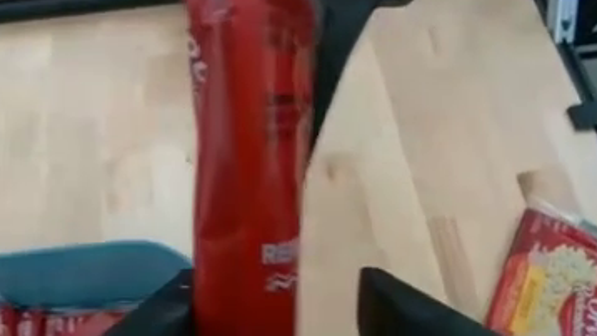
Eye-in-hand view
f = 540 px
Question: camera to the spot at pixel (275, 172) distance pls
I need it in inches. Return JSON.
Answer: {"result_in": 3.1}

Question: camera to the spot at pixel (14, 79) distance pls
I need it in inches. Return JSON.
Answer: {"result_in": 20.4}

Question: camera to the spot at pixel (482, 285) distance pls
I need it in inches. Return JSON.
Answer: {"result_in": 18.1}

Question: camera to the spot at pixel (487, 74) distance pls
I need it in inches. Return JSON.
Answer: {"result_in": 22.2}

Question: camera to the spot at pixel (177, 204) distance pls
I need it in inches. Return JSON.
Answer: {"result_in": 18.6}

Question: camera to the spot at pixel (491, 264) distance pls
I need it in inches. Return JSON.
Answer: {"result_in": 18.5}

